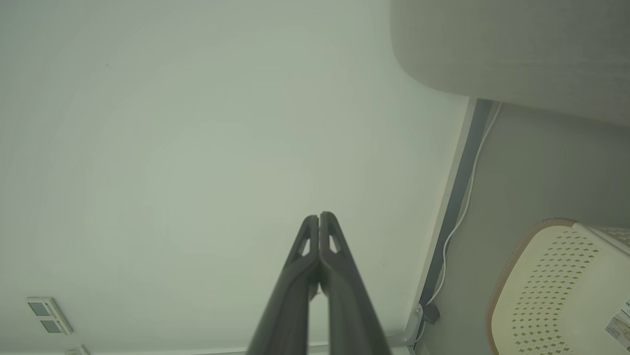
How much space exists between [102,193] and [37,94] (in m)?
0.246

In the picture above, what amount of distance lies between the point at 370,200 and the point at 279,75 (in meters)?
0.412

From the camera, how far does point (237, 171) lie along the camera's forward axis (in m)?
0.661

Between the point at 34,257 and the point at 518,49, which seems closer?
the point at 518,49

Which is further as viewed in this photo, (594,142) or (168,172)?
(168,172)

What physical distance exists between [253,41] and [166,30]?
0.168 m

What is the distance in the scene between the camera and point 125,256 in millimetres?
711

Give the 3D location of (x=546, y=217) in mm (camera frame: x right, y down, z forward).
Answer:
(475, 80, 504)

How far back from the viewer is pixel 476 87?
10.96 inches

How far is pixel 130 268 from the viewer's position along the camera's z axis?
731mm

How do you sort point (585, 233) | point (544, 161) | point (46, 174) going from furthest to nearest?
point (46, 174)
point (544, 161)
point (585, 233)

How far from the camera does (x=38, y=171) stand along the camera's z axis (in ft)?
1.930

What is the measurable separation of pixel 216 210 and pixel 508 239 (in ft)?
2.449

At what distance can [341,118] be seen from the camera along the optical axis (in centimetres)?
64.4

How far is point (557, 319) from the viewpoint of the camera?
438mm

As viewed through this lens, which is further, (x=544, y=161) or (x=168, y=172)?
(x=168, y=172)

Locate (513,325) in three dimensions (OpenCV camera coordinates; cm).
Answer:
(36.9, 27.4, 44.1)

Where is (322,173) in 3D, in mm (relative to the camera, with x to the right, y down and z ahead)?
(17, -11, 695)

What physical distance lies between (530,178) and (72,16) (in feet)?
3.250

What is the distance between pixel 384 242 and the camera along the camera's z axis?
0.817m

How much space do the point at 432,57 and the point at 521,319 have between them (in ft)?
1.614

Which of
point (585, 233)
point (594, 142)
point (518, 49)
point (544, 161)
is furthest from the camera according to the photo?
point (544, 161)

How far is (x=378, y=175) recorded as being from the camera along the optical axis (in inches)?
28.32
